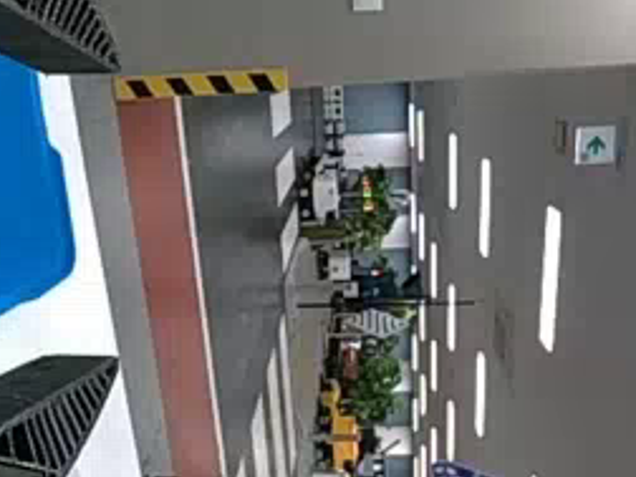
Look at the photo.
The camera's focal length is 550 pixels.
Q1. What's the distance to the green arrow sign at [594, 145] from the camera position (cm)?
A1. about 326 centimeters

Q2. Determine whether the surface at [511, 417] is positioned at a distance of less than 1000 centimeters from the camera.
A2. yep

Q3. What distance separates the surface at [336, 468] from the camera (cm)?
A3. about 935 centimeters

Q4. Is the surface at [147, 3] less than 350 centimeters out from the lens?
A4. yep

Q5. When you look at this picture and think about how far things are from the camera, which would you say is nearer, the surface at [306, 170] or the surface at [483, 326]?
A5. the surface at [483, 326]

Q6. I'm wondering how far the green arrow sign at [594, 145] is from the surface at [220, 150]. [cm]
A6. about 268 centimeters

